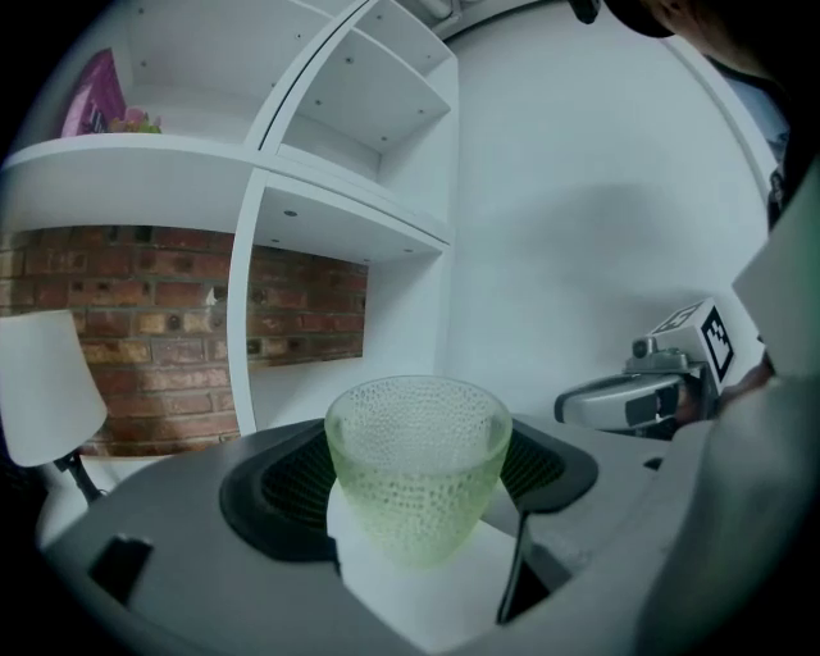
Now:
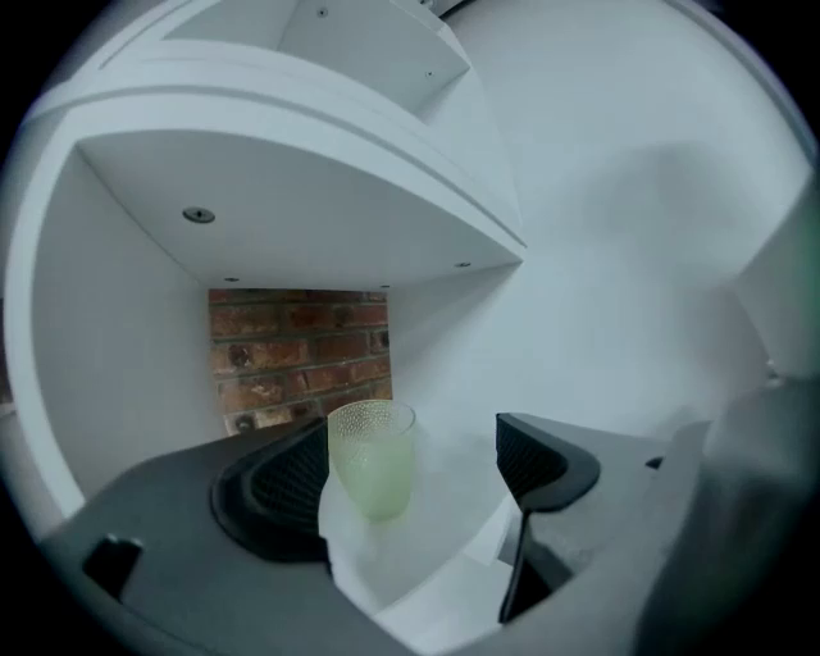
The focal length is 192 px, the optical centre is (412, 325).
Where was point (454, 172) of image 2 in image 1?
[394, 208]
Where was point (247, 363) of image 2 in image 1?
[263, 301]
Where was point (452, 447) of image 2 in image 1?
[396, 372]
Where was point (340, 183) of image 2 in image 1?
[347, 214]
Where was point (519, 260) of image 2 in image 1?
[441, 251]
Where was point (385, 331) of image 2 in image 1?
[363, 296]
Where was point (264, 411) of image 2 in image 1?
[268, 339]
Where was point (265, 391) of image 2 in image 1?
[272, 324]
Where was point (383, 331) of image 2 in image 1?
[363, 296]
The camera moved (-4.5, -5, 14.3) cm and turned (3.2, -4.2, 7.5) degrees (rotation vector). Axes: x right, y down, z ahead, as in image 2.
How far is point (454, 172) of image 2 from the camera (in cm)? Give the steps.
In image 1: (394, 208)
Lens distortion: too large to triangulate
Depth ≈ 8.3 cm
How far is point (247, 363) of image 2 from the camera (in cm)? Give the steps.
In image 1: (263, 301)
Lens distortion: too large to triangulate
Depth ≈ 24.9 cm
